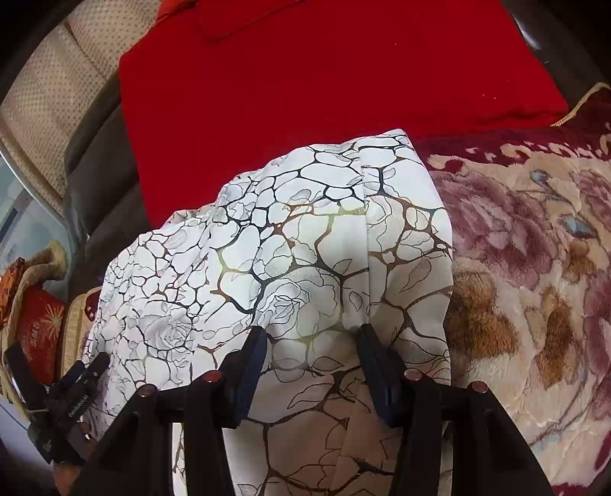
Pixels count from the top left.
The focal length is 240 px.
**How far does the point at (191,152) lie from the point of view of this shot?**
Roughly 34.3 centimeters from the viewpoint.

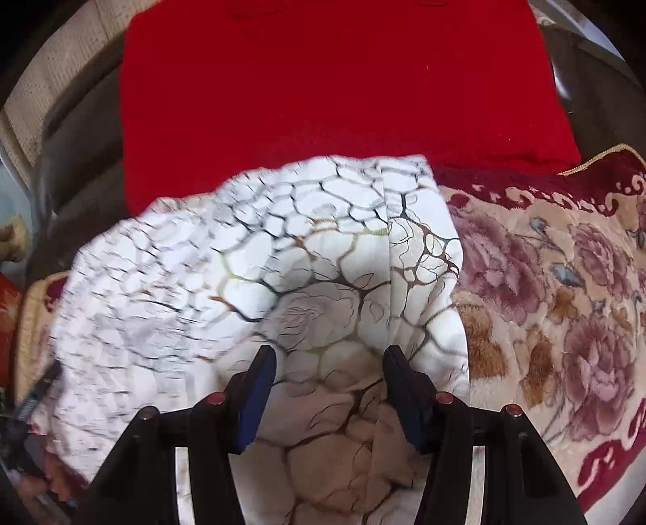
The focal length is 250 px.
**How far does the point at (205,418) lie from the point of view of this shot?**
Roughly 6.5 centimeters from the viewpoint.

